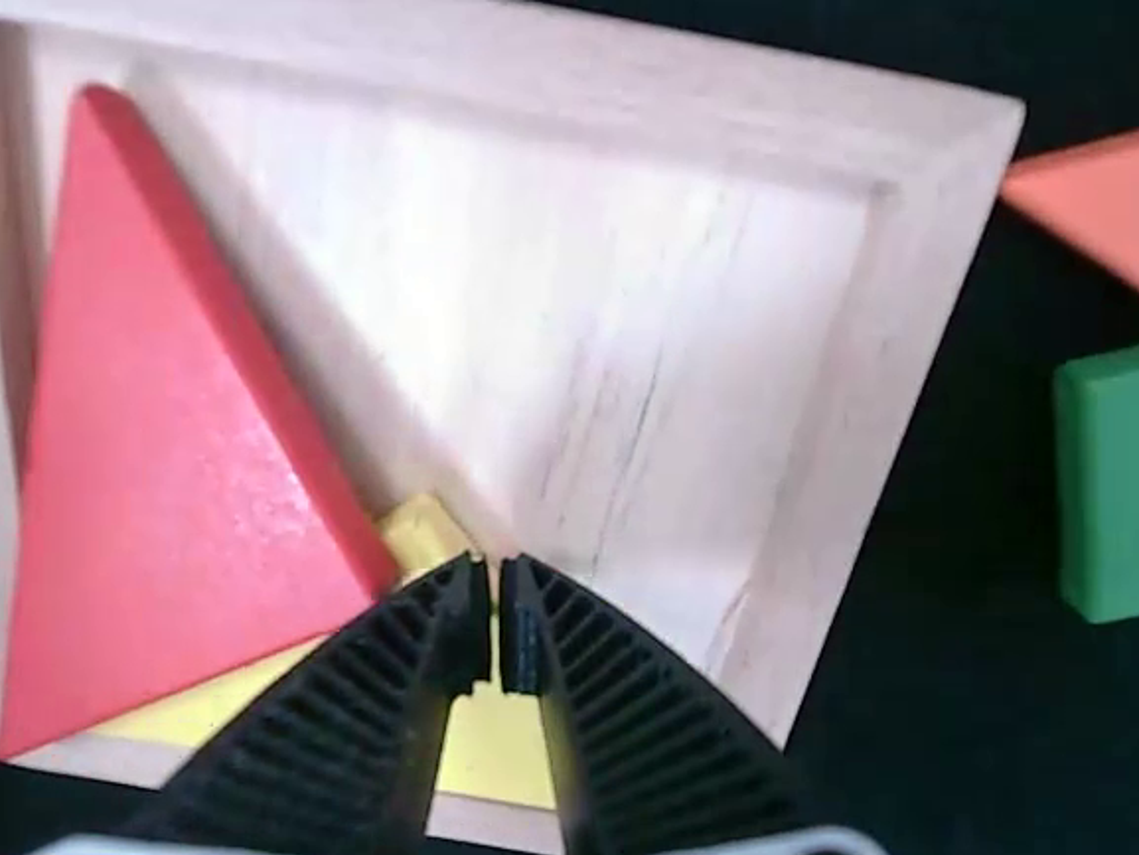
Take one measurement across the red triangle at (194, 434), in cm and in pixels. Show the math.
Physical size ≈ 3.9 cm
Edges: (30, 419), (329, 447)
Apparent size = √((329 − 30)² + (447 − 419)²) = 300 px
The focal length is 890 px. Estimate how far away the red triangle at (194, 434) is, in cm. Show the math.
Distance from the camera = focal length × physical size ÷ apparent size = 890 × 3.9 ÷ 300 = 11.6 cm
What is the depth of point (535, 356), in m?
0.119
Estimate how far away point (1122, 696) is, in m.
0.141
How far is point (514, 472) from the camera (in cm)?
12.7
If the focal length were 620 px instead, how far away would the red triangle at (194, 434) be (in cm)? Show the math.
Distance from the camera = focal length × physical size ÷ apparent size = 620 × 3.9 ÷ 300 = 8.1 cm
